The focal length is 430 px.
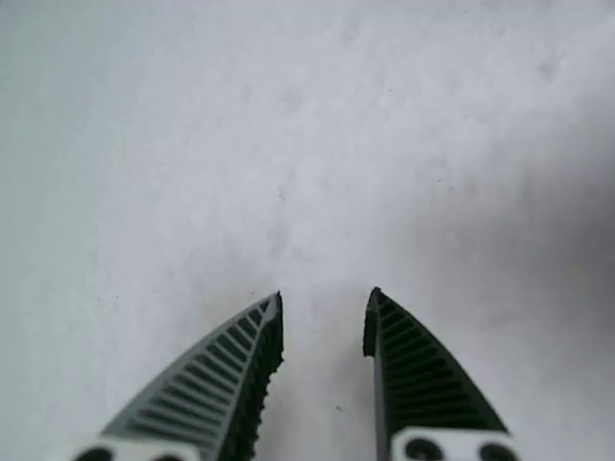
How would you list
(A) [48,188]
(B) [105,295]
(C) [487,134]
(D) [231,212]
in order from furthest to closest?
(A) [48,188], (B) [105,295], (D) [231,212], (C) [487,134]

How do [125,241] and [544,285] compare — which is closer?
[544,285]

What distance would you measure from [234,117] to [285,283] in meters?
0.081

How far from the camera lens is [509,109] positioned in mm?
137

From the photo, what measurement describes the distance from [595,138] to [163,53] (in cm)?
20.0

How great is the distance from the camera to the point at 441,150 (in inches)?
5.66

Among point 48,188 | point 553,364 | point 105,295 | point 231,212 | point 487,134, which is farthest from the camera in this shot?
point 48,188

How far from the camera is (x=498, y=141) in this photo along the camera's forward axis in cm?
13.6

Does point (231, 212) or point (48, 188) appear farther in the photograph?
point (48, 188)

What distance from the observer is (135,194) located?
21.0cm

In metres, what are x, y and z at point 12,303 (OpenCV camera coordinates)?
(-0.158, 0.039, 0.233)

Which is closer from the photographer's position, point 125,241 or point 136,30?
point 125,241

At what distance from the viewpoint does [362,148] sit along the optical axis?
158mm

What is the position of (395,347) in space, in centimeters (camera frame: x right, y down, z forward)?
(2.1, 2.7, 10.2)

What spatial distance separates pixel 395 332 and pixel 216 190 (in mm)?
108

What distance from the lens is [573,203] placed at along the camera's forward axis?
0.122m

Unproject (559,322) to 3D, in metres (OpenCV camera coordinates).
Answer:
(0.067, 0.024, 0.116)

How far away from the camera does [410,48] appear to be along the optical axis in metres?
0.159

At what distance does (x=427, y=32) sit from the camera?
0.518ft

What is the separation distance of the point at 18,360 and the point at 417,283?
0.666 feet

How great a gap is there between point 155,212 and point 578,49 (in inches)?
6.82

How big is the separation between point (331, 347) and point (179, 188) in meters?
0.103

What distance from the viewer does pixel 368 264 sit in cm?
14.5
